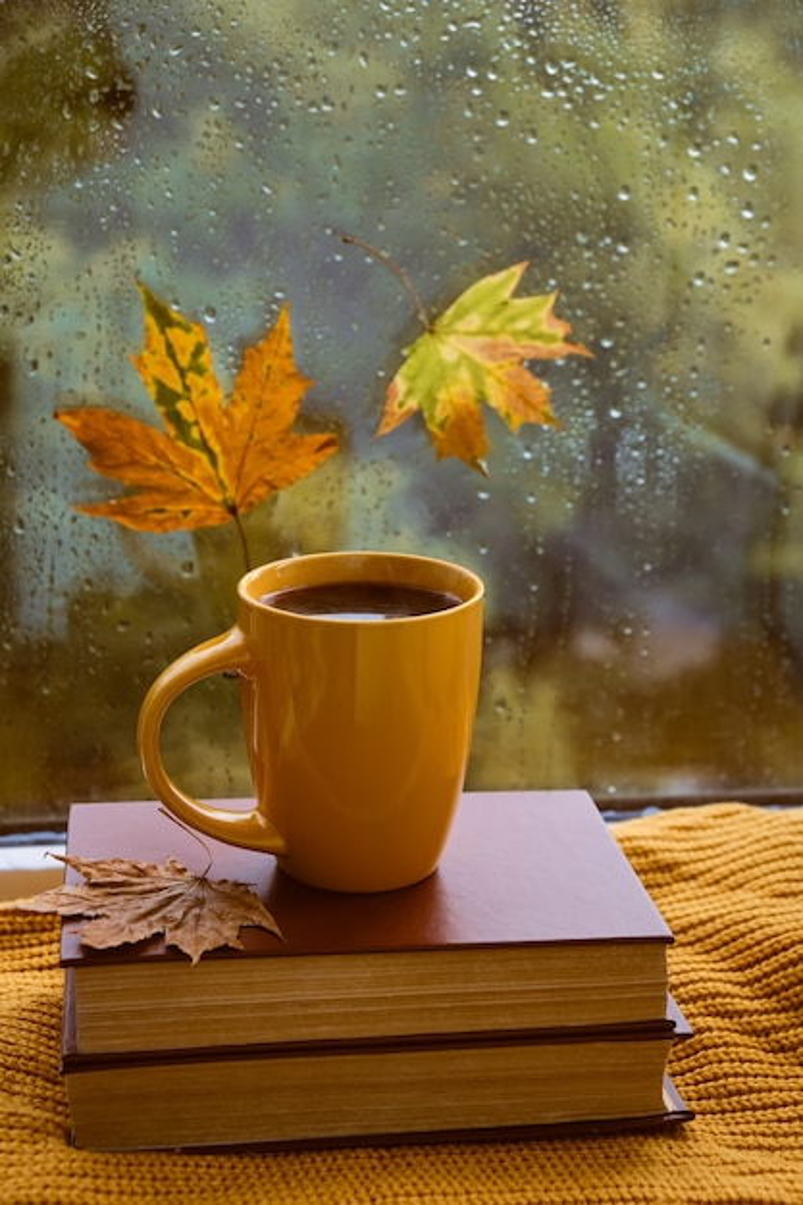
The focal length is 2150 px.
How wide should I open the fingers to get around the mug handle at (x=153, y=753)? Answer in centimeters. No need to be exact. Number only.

5

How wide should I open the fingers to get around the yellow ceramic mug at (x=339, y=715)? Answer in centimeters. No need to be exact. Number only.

10

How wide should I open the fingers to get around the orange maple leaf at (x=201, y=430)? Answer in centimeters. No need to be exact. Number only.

10

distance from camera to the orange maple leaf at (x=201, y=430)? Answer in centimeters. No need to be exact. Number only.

88

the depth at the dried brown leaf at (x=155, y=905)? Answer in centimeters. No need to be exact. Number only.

71

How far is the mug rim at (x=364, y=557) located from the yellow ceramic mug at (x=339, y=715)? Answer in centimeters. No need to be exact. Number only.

8

